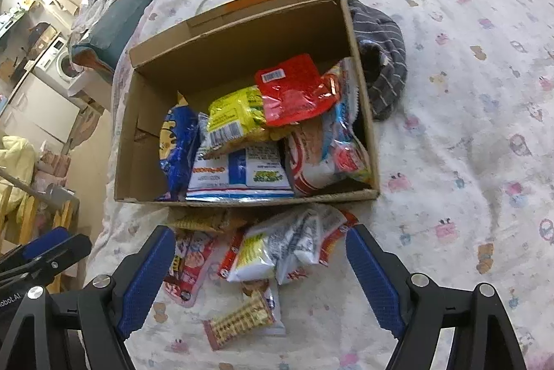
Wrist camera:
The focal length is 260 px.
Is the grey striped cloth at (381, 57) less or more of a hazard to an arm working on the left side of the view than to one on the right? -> less
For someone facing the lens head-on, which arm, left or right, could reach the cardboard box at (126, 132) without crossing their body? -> right
